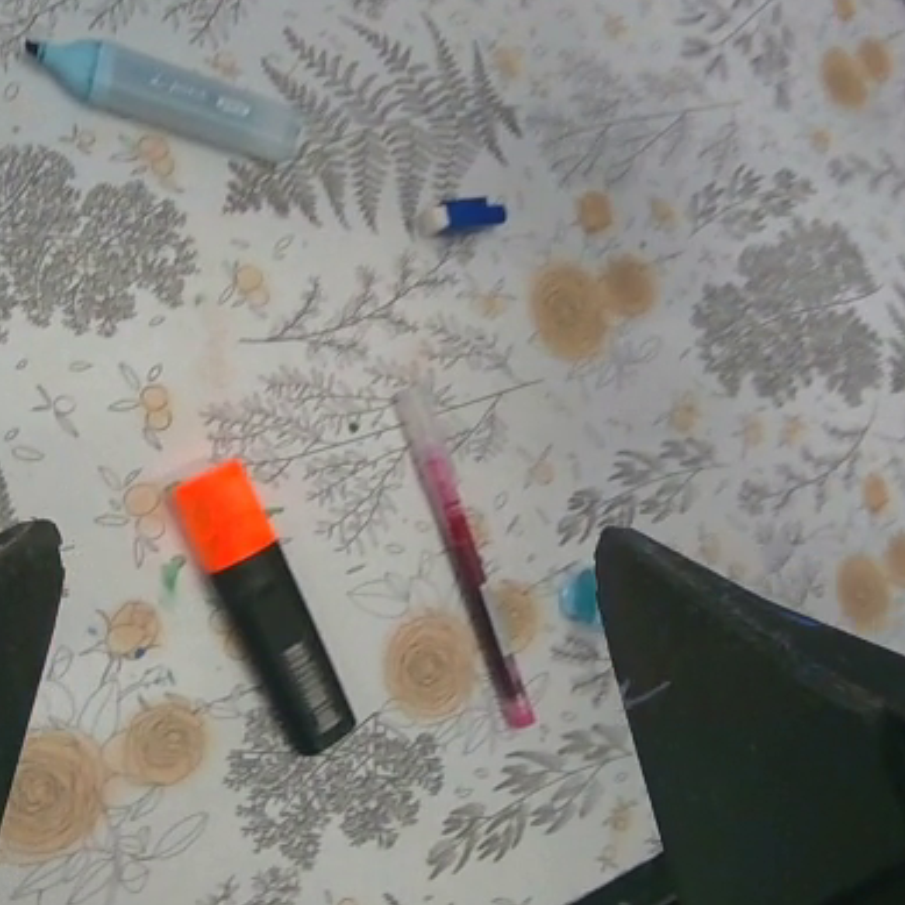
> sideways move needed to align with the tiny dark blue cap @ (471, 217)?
About 0.057 m to the right.
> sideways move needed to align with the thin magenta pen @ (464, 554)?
About 0.051 m to the right.
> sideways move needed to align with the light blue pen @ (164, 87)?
About 0.063 m to the left.
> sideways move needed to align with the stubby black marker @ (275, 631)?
About 0.019 m to the left.
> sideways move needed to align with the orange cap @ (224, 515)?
About 0.037 m to the left.
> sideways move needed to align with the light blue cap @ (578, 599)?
About 0.102 m to the right.
